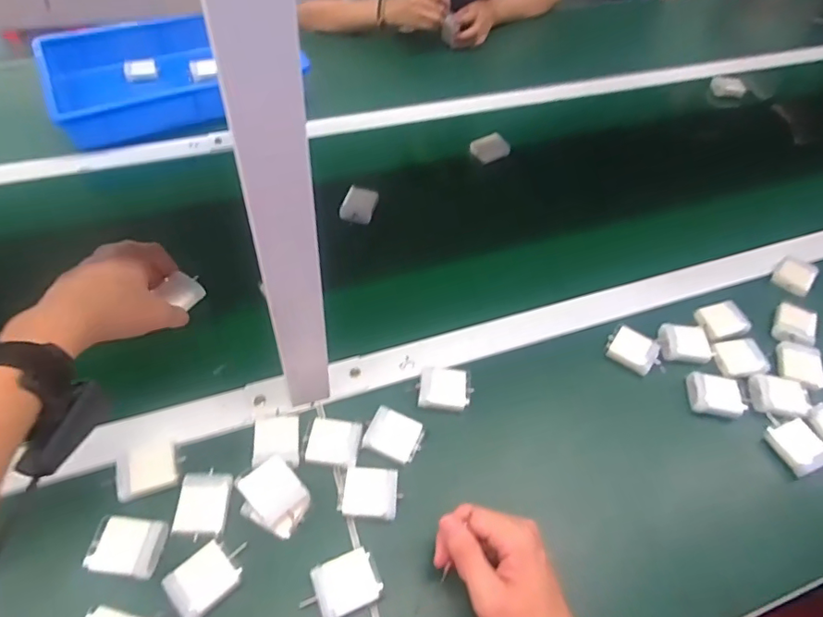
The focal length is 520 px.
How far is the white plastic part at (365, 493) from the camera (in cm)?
46.1
